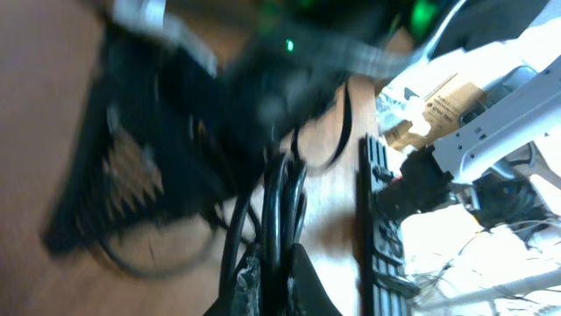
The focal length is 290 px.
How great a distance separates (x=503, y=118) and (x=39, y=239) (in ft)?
1.679

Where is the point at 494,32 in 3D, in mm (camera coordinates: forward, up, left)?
(149, 66, -113)

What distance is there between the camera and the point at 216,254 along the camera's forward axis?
33.0 cm

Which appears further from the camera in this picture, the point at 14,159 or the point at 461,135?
the point at 461,135

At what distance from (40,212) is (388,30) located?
32.7cm

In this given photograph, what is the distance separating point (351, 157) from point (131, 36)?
0.500m

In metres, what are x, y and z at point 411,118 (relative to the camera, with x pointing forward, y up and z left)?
(2.246, 0.315, -1.032)

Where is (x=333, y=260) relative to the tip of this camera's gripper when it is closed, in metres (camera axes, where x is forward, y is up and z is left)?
(0.320, -0.115, -0.078)

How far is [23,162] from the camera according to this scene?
0.916ft

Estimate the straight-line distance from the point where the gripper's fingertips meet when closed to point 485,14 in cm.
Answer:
15.5

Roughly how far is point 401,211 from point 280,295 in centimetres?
43.7

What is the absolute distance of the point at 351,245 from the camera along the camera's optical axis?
451 millimetres

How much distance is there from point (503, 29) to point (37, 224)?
14.93 inches

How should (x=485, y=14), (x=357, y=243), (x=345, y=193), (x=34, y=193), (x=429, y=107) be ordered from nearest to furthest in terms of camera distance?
(x=485, y=14), (x=34, y=193), (x=357, y=243), (x=345, y=193), (x=429, y=107)

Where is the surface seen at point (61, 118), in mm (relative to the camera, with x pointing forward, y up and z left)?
(322, 46, 251)

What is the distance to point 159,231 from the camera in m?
0.311

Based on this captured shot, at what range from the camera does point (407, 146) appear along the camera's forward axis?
236.6 centimetres

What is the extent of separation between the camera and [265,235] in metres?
0.087

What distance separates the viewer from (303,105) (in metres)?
0.152

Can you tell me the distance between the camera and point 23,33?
14.06 inches

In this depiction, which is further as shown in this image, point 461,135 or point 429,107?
point 429,107

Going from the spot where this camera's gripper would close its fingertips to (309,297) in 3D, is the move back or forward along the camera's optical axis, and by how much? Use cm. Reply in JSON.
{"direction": "back", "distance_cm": 3.3}

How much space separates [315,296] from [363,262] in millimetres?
421

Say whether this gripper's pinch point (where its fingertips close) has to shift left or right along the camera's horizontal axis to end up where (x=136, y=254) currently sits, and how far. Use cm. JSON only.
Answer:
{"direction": "left", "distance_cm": 14.6}

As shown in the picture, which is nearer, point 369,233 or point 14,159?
point 14,159

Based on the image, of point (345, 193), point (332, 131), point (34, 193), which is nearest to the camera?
point (34, 193)

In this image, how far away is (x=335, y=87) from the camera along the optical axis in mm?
157
